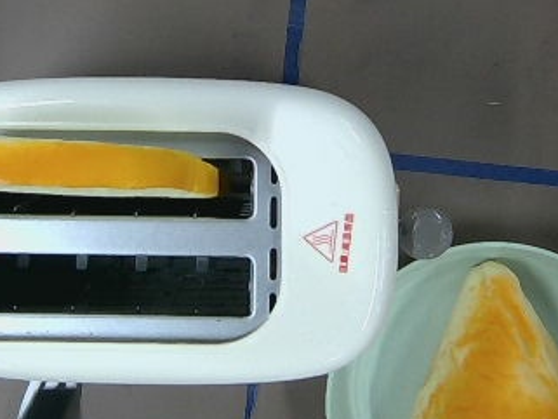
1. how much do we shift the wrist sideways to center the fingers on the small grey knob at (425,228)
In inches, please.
Best guess: 2.4 inches to the right.
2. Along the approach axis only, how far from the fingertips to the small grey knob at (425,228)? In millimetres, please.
It's 200 millimetres.
